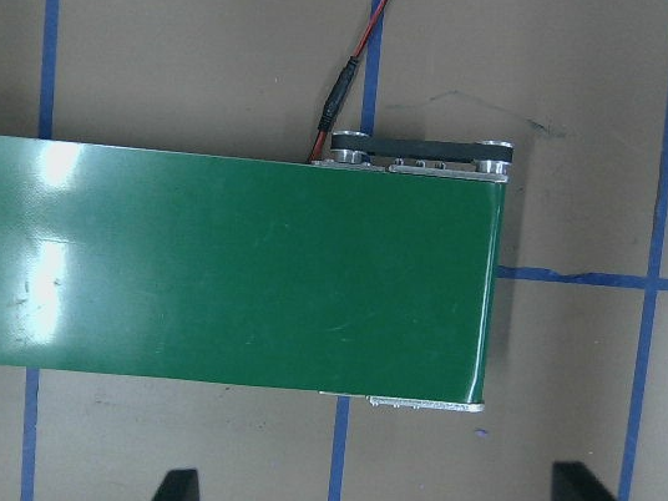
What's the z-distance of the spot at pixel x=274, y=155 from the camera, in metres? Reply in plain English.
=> Looking through the camera, the spot at pixel x=274, y=155 is about 0.442 m away.
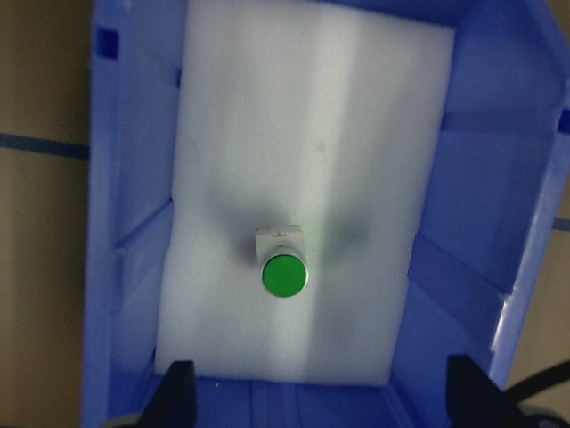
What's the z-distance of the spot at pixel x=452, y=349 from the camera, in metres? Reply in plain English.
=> Looking through the camera, the spot at pixel x=452, y=349 is about 0.256 m away.
